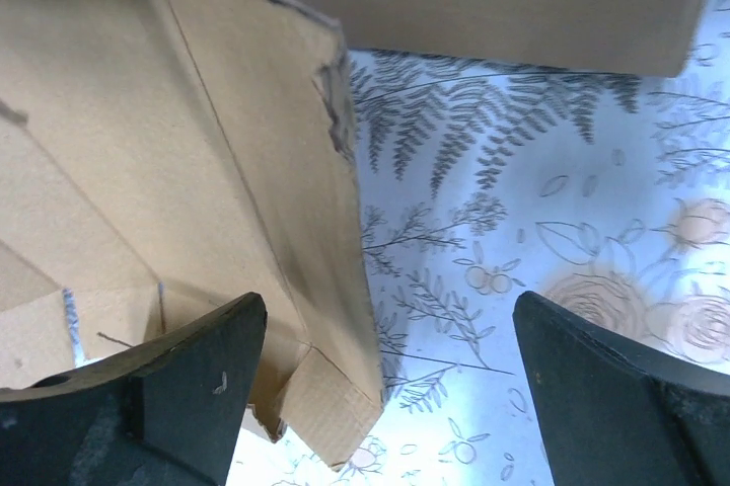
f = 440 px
Q: A vertical line starts at the photo's centre and slides sideways. To cross the floral cloth at (609, 191) before reaching a side edge, which way should it slide, right or left?
(A) left (B) right
A: (B) right
Q: To put the floral cloth at (609, 191) dead centre, is aiming the camera a bit more to the left the correct fix?
(A) yes (B) no
A: (B) no
